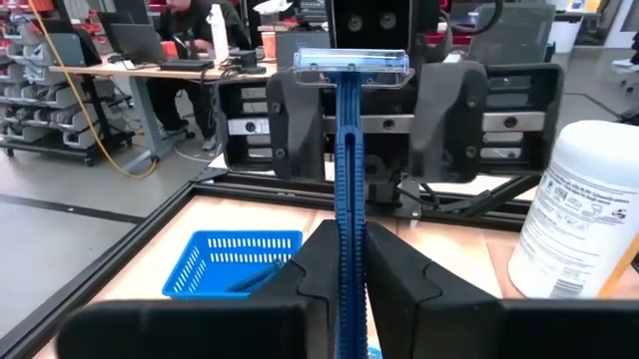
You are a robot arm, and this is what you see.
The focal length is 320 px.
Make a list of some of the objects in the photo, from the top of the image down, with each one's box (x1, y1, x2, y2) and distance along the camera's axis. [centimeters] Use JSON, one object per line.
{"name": "storage bin rack", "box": [0, 0, 134, 167], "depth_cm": 244.3}
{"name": "white spray bottle", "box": [207, 4, 229, 62], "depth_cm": 203.2}
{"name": "laptop", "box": [97, 12, 134, 53], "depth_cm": 212.9}
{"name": "laptop", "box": [112, 24, 166, 64], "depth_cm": 206.7}
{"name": "orange cup", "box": [262, 32, 276, 60], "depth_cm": 211.7}
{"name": "laptop", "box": [276, 32, 330, 71], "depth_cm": 196.6}
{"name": "orange cup", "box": [162, 41, 178, 57], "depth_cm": 212.5}
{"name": "wooden desk", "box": [50, 57, 277, 80], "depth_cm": 197.4}
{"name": "white wipes canister", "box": [508, 121, 639, 298], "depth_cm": 33.9}
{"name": "wooden desk", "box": [35, 196, 639, 359], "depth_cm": 47.6}
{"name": "blue plastic basket", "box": [163, 230, 303, 300], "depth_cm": 46.2}

